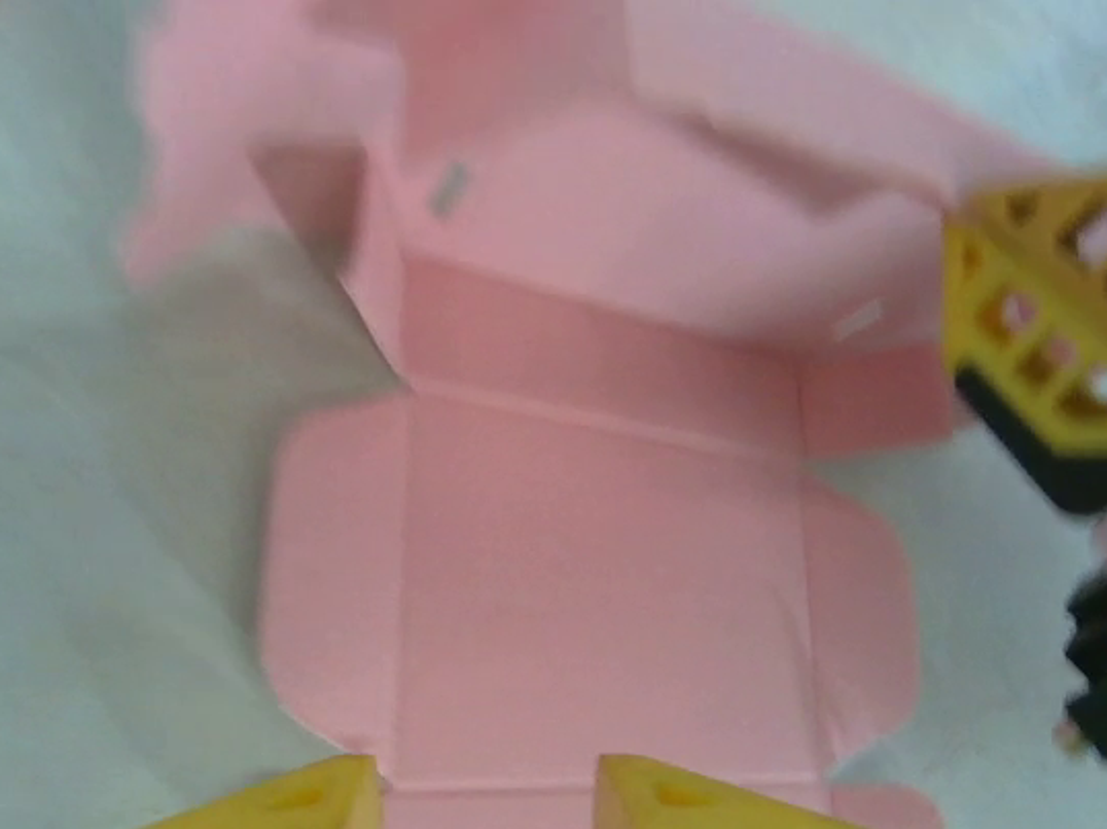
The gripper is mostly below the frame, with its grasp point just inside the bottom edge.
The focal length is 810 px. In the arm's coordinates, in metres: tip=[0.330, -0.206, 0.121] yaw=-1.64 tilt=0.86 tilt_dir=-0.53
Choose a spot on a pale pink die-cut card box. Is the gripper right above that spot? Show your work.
Pale pink die-cut card box: pixel (595, 593)
Going straight down, the gripper lands at: (271, 770)
Gap right in the image ≈ 0.088 m
Gap up in the image ≈ 0.046 m
Image right, in the arm's axes = (cos(yaw), sin(yaw)) = (cos(-1.64), sin(-1.64)) = (-0.069, -0.998)
Image up, in the arm's axes = (-sin(yaw), cos(yaw)) = (0.998, -0.069)
Move = gap right · image right + gap up · image up = 0.088 · (-0.069, -0.998) + 0.046 · (0.998, -0.069) = (0.040, -0.091) m
Goal = tip + move = (0.330, -0.206) + (0.040, -0.091) = (0.370, -0.297) m
Distance to move = √(0.040² + (-0.091)²) = 0.099 m
Lined up (within 0.02 m)? 0.099 ≥ 0.02, so no
